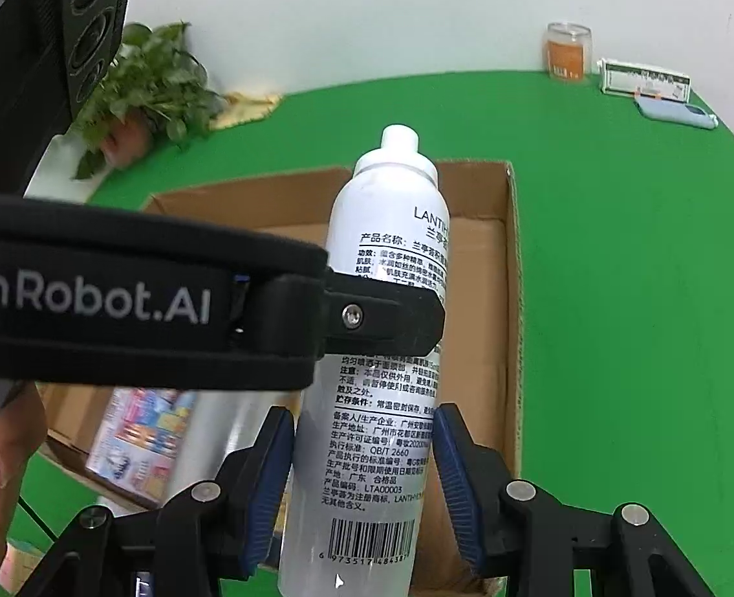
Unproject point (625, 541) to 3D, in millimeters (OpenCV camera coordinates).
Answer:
(49, 46, 53)

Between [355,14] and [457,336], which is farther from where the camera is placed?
[355,14]

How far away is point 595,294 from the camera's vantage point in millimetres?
292

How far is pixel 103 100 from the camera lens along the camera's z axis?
2.046 ft

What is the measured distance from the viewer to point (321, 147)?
0.527 meters

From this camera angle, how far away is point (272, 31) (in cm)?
64.5

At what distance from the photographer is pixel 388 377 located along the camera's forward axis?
10.0 centimetres

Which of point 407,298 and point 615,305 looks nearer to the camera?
point 407,298

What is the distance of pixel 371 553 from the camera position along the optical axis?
8.8cm

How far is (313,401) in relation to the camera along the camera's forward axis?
0.341 ft

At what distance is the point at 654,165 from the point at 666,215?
8.8 centimetres

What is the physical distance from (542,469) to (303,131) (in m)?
0.555

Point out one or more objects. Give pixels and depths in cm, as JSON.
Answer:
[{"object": "yellow rag", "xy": [249, 107], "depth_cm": 70.7}, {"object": "potted plant", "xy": [149, 81], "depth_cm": 65.5}, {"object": "bottle", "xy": [388, 250], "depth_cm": 11.4}]

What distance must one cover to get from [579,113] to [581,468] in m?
0.452

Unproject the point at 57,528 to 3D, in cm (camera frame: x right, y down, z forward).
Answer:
(-32.3, 24.0, 26.6)

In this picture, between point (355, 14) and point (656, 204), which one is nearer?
point (656, 204)

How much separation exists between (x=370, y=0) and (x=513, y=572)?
0.781 metres

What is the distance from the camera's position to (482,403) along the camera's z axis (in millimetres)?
263
